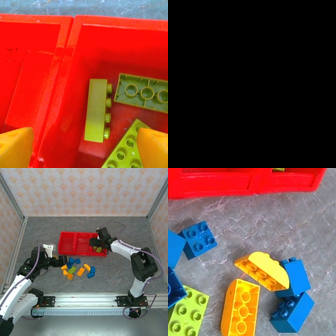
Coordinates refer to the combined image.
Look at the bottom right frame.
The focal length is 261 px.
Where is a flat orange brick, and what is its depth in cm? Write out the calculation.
Pixel: (240, 310)
Opposite edges: (223, 309), (257, 314)
Size in pixels = √((257 − 223)² + (314 − 309)²) = 34 px
Real size ≈ 3.8 cm
Distance from the camera = focal length × real size ÷ size in pixels = 261 × 3.8 ÷ 34 = 29.2 cm
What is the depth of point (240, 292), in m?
0.28
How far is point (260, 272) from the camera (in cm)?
30.4
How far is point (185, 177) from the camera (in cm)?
26.5
